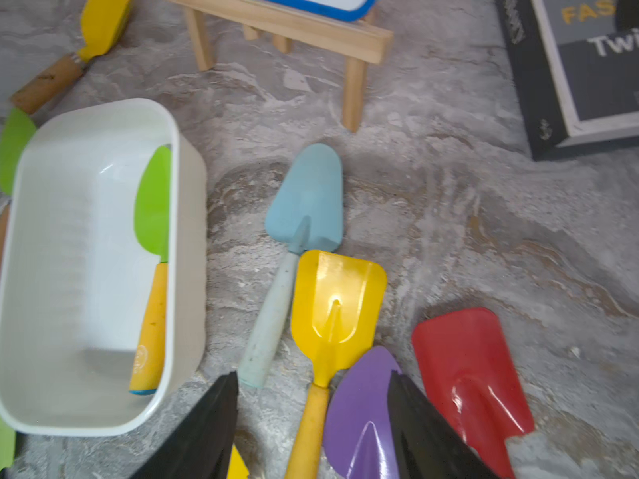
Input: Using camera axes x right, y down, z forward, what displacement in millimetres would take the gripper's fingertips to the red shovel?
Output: (120, 57, 108)
